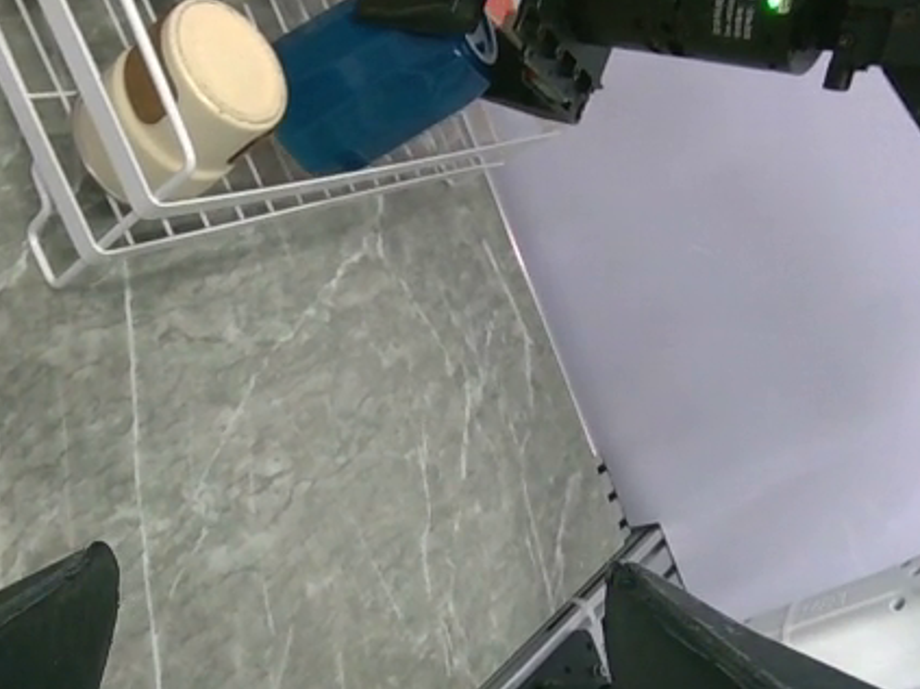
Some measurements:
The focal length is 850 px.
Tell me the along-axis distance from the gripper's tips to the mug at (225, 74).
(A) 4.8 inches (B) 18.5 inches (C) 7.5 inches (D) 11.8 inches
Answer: (D)
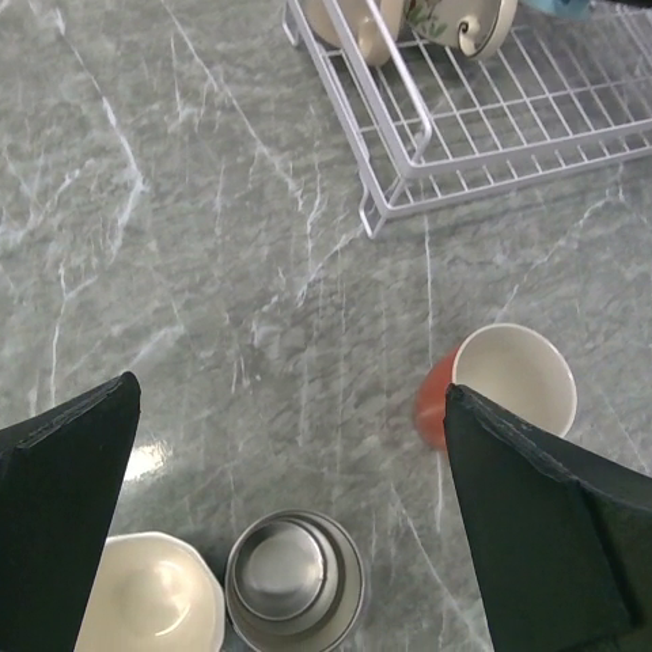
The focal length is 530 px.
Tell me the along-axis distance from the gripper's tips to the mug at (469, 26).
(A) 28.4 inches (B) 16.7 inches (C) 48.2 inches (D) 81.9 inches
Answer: (B)
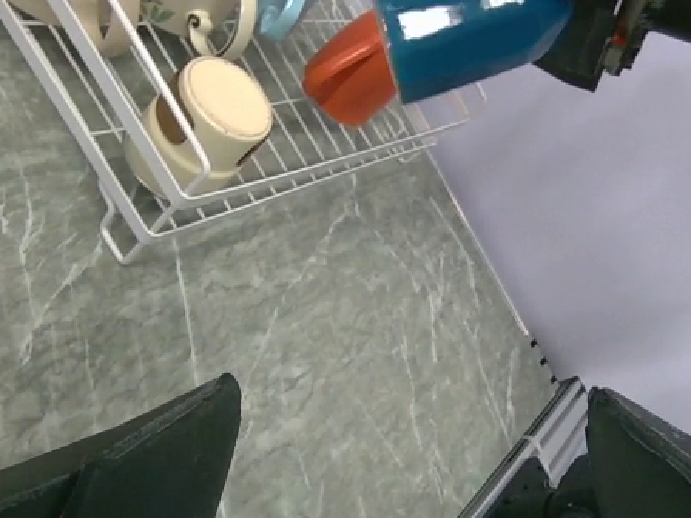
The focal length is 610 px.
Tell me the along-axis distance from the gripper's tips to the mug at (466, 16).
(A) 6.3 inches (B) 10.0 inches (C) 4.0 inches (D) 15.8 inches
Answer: (B)
